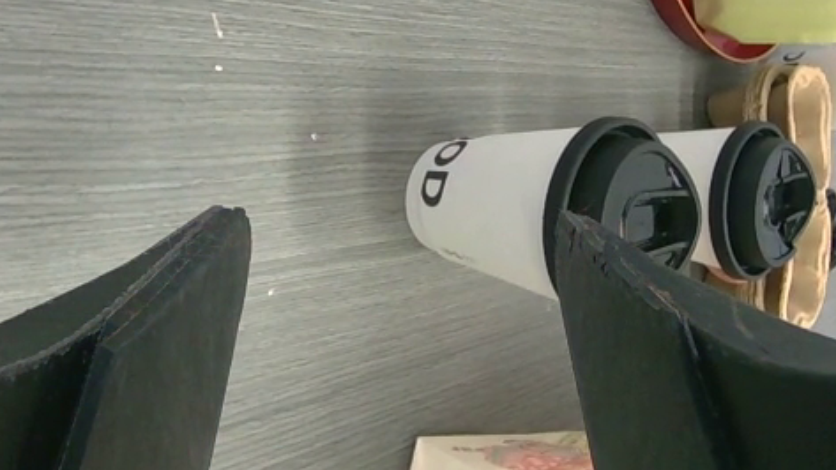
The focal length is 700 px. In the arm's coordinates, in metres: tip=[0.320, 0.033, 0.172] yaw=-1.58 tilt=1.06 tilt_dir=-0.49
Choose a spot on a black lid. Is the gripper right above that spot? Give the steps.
Black lid: at (760, 197)
Where the gripper would land: (142, 184)
Offset right in the image ~ 0.277 m
Offset up in the image ~ -0.010 m
Image right, in the arm's axes = (cos(yaw), sin(yaw)) = (cos(-1.58), sin(-1.58)) = (-0.009, -1.000)
Image up, in the arm's axes = (-sin(yaw), cos(yaw)) = (1.000, -0.009)
Move = offset right * image right + offset up * image up = 0.277 * (-0.009, -1.000) + (-0.010) * (1.000, -0.009) = (-0.012, -0.277) m
Target = tip + move = (0.320, 0.033) + (-0.012, -0.277) = (0.308, -0.244) m
Distance to move = sqrt((-0.012)**2 + (-0.277)**2) = 0.277 m
Lined up (within 0.02 m)? 0.277 >= 0.02, so no
